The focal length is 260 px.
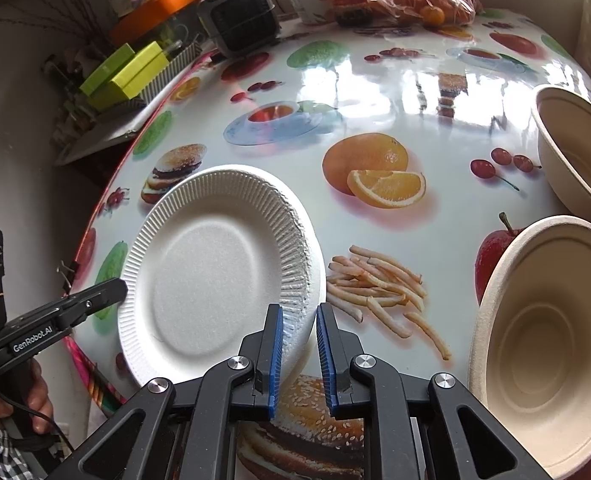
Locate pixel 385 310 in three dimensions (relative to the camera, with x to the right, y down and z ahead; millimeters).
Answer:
(50, 39, 136)

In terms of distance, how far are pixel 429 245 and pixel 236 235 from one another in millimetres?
122

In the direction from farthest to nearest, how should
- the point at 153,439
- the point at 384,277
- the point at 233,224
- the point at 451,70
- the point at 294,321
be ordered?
the point at 451,70
the point at 233,224
the point at 384,277
the point at 294,321
the point at 153,439

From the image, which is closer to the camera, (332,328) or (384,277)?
(332,328)

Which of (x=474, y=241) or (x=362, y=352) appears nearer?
(x=362, y=352)

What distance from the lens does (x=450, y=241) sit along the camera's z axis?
13.9 cm

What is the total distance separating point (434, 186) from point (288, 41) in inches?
14.18

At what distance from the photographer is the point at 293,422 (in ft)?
0.404

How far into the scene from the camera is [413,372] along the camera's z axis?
0.116m

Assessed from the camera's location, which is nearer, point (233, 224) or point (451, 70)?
point (233, 224)

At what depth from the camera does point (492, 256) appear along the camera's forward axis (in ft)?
0.411

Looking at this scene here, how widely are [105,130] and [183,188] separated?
23.45 inches

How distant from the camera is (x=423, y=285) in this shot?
5.29 inches

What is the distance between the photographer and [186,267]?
17.6cm

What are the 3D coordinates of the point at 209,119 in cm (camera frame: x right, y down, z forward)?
(-10.7, -15.0, 28.9)

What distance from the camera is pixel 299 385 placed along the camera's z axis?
133 mm

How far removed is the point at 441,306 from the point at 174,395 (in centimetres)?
13.4

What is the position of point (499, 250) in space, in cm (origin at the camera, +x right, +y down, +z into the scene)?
(12.5, 0.6, 12.5)

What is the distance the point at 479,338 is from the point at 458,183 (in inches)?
4.59

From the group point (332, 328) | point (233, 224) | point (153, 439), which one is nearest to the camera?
point (153, 439)

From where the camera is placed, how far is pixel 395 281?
14.1 cm

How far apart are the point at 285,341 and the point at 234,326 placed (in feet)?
0.134

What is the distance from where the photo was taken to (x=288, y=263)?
0.458 feet
